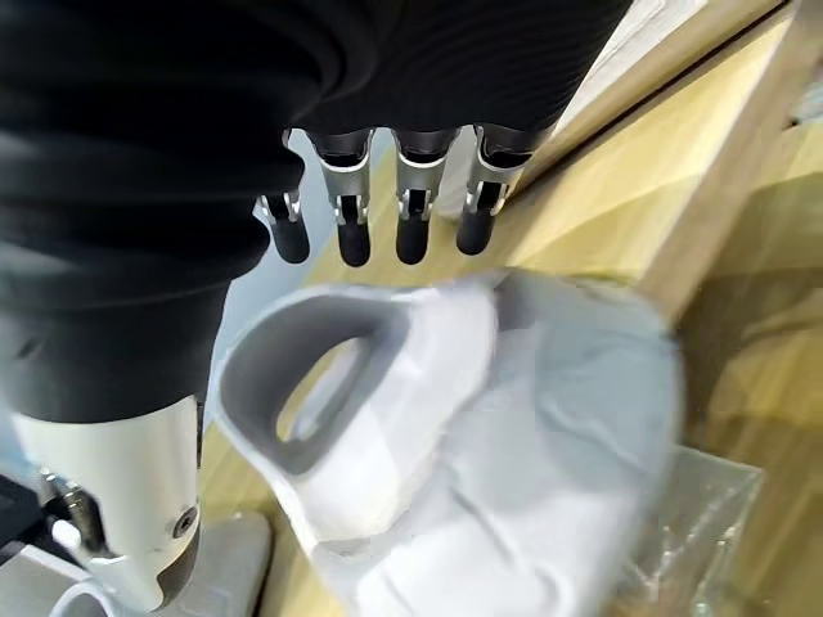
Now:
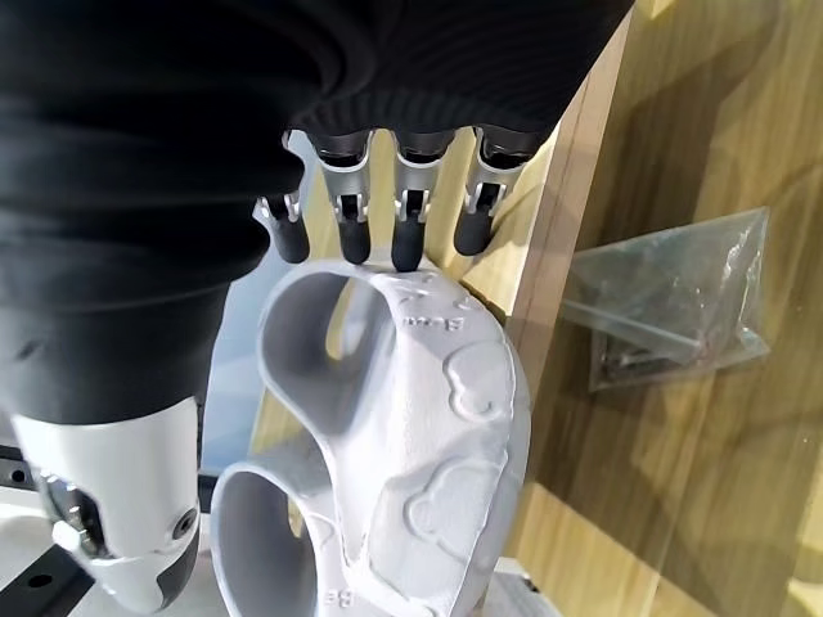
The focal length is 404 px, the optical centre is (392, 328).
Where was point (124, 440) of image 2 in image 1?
on the gripper
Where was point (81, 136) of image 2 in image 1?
on the gripper
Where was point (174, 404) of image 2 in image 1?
on the gripper
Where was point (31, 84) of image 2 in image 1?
on the gripper
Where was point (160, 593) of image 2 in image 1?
on the gripper
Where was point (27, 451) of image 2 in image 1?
on the gripper
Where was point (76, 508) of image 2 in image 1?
on the gripper
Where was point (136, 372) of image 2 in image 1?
on the gripper
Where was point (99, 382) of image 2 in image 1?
on the gripper
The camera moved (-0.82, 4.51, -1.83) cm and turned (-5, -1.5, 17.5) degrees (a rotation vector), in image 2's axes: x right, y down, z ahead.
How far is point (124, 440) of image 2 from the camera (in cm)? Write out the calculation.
Same point in image 1: it moves with the camera, so can't triangulate
Depth ~ 6.6 cm
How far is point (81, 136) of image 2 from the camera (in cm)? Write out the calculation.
Same point in image 1: it moves with the camera, so can't triangulate
Depth ~ 4.3 cm
